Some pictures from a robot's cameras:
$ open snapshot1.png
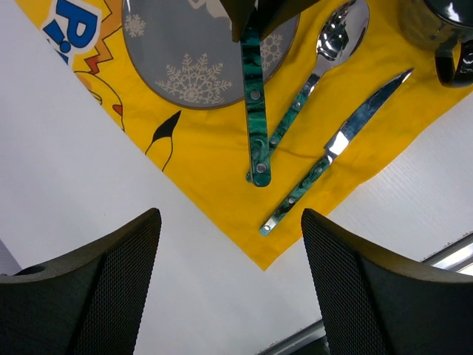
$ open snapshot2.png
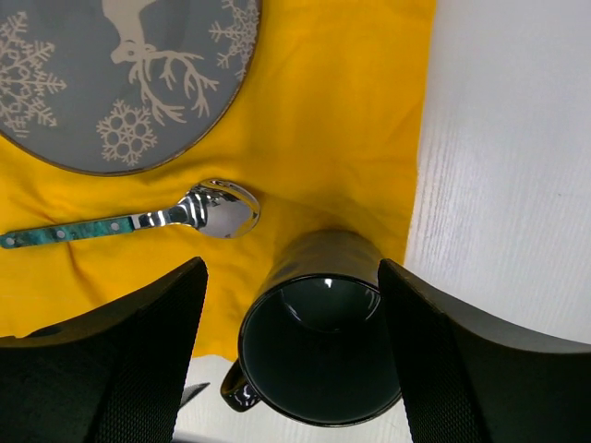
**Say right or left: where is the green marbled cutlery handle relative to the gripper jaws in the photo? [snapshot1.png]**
right

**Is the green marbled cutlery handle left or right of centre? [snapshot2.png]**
left

